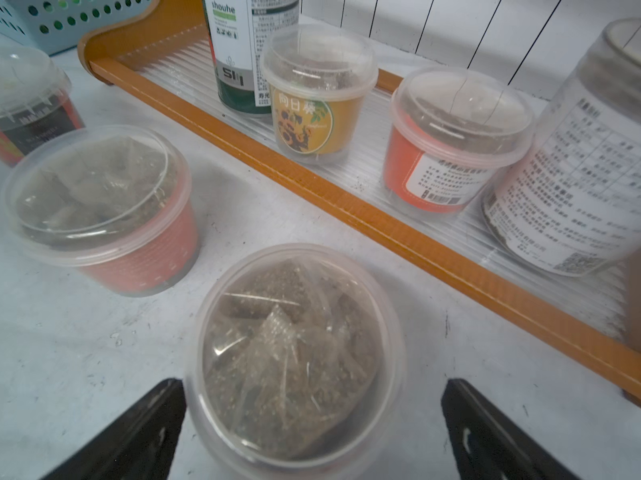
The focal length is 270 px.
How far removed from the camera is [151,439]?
76 mm

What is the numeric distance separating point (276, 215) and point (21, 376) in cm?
16.1

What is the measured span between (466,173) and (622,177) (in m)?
0.063

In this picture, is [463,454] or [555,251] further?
[555,251]

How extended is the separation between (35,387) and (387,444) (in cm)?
17.8

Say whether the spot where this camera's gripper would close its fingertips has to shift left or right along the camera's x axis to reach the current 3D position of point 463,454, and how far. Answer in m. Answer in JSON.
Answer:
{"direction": "right", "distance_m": 0.049}

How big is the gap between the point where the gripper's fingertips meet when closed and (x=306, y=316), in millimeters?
25

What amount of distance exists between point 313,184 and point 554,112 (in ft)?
0.471

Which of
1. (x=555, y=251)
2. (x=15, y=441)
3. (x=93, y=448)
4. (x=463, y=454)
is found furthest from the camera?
(x=555, y=251)

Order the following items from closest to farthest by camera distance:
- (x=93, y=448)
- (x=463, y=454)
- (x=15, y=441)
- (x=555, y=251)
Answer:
(x=93, y=448) → (x=463, y=454) → (x=15, y=441) → (x=555, y=251)

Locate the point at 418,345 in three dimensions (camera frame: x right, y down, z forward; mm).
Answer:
(57, 58, 159)

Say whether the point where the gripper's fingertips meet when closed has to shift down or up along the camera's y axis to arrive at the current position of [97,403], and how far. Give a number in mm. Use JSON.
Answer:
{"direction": "down", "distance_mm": 25}

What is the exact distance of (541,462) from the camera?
0.063 meters

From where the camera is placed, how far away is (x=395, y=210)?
21.3cm

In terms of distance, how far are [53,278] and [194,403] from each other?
0.494 feet

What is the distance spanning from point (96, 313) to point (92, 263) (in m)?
0.056

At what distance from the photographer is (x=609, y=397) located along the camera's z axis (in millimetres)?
153

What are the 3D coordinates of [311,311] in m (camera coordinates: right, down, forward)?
(-0.004, 0.025, 0.102)

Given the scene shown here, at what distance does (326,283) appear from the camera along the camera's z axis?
109mm

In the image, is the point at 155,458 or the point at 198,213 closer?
the point at 155,458

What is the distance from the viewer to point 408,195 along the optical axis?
18.6cm

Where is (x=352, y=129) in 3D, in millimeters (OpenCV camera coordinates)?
(25, -80, 209)

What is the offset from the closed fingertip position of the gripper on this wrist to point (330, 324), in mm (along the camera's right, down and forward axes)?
(6, -21, 6)

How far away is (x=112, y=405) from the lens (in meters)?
0.130

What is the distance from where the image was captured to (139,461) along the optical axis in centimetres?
7.4

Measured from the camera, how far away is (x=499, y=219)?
183 mm
